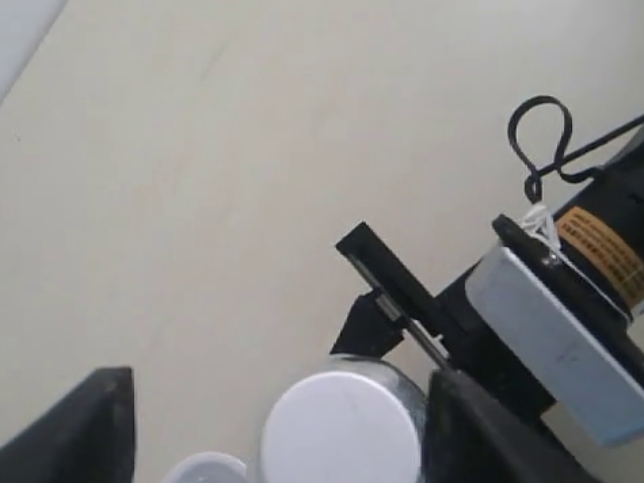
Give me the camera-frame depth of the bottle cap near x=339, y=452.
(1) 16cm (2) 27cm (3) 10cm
1
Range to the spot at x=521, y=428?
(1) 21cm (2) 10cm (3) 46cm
2
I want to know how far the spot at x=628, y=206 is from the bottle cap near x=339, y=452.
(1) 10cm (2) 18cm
2
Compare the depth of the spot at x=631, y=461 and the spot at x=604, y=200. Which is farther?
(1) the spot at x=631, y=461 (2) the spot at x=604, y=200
1
